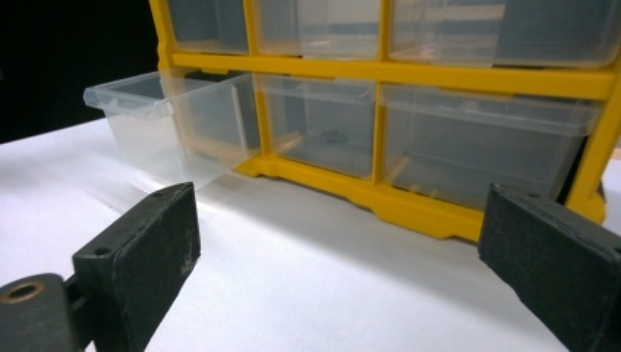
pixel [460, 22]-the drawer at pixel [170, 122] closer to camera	pixel [460, 22]
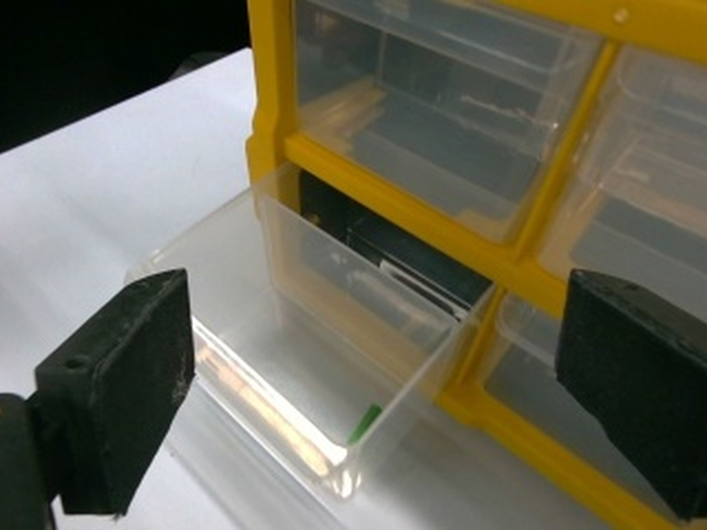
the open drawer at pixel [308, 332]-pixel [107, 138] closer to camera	the open drawer at pixel [308, 332]
